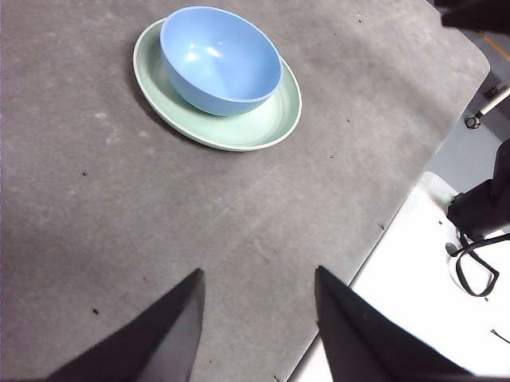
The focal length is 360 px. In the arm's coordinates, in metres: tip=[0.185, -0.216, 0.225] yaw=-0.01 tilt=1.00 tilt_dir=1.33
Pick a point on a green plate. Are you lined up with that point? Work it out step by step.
Green plate: pixel (267, 126)
Where the gripper would land if lowered vertically: (175, 370)
Offset right in the image ~ 0.072 m
Offset up in the image ~ 0.269 m
Image right, in the arm's axes = (cos(yaw), sin(yaw)) = (cos(-0.01), sin(-0.01)) = (1.000, -0.010)
Image up, in the arm's axes = (-sin(yaw), cos(yaw)) = (0.010, 1.000)
Move = offset right * image right + offset up * image up = 0.072 * (1.000, -0.010) + 0.269 * (0.010, 1.000) = (0.075, 0.268) m
New position = tip + move = (0.185, -0.216) + (0.075, 0.268) = (0.260, 0.052) m
Distance to move = sqrt(0.075**2 + 0.268**2) = 0.278 m
Lined up (within 0.02 m)? 0.278 >= 0.02, so no
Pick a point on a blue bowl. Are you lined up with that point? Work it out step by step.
Blue bowl: pixel (219, 59)
Where the gripper would land if lowered vertically: (175, 370)
Offset right in the image ~ 0.004 m
Offset up in the image ~ 0.344 m
Image right, in the arm's axes = (cos(yaw), sin(yaw)) = (cos(-0.01), sin(-0.01)) = (1.000, -0.010)
Image up, in the arm's axes = (-sin(yaw), cos(yaw)) = (0.010, 1.000)
Move = offset right * image right + offset up * image up = 0.004 * (1.000, -0.010) + 0.344 * (0.010, 1.000) = (0.007, 0.344) m
New position = tip + move = (0.185, -0.216) + (0.007, 0.344) = (0.192, 0.128) m
Distance to move = sqrt(0.007**2 + 0.344**2) = 0.344 m
Lined up (within 0.02 m)? 0.344 >= 0.02, so no
